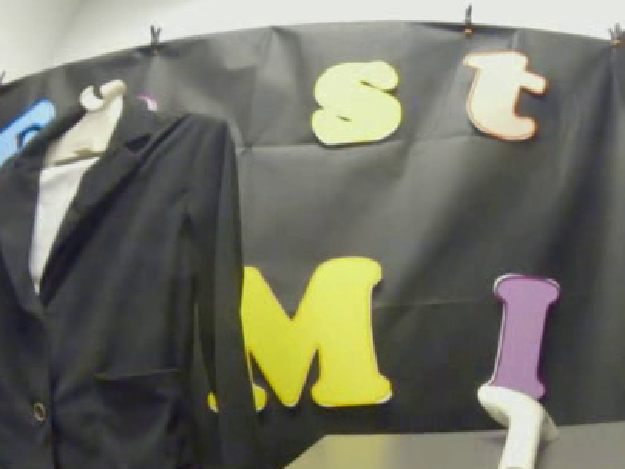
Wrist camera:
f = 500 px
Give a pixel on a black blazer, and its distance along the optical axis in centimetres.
(x=104, y=344), 55.3 cm
